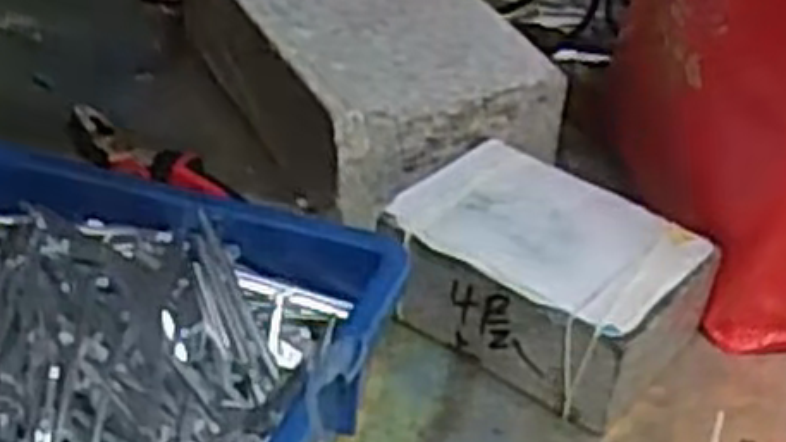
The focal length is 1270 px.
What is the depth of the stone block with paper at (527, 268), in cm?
65.3
